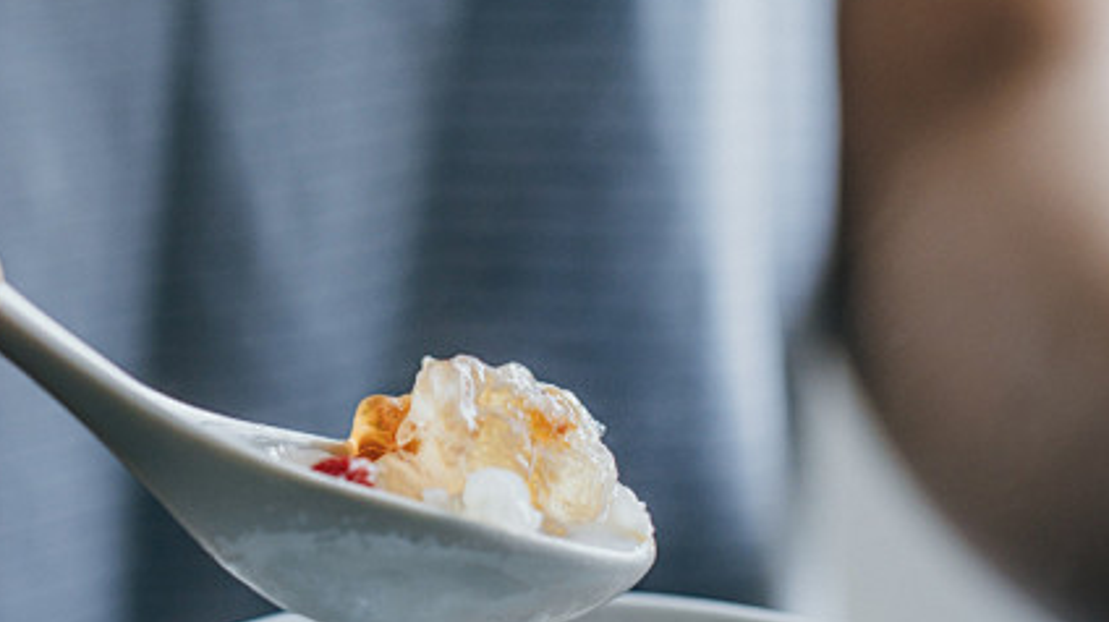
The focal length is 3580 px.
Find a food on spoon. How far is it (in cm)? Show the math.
Location: (493, 453)
Endpoints: (354, 416), (647, 510)
Apparent size = sqrt((647 - 354)^2 + (510 - 416)^2) = 308 px
Real size ≈ 4.2 cm
Depth = focal length * real size / apparent size = 3580 * 4.2 / 308 = 48.8 cm
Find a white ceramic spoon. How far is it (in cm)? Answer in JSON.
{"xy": [262, 476], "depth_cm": 47.9}
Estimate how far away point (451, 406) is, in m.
0.49
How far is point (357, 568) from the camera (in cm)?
48.0
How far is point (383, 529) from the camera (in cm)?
47.2
